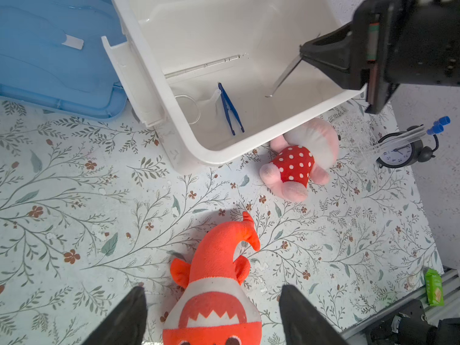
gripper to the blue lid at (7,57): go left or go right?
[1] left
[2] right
[1]
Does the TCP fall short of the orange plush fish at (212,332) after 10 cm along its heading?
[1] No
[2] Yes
[1]
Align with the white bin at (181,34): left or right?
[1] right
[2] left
[2]
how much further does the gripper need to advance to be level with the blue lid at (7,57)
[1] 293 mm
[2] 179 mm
[1]
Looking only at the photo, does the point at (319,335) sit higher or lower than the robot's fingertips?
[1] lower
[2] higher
[1]
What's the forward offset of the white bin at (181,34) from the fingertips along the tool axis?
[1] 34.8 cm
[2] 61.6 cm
[1]
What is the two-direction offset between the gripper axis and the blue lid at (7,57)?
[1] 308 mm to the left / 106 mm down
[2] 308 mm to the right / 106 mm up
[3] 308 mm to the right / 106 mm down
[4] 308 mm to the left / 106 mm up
[4]
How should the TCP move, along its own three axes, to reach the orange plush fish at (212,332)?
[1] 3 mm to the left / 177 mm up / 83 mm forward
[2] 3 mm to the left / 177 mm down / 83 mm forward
[2]
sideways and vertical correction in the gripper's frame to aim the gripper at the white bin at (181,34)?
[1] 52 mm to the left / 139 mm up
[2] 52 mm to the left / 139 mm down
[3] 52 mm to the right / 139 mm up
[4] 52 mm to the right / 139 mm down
[1]
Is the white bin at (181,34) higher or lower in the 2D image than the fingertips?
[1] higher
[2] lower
[1]
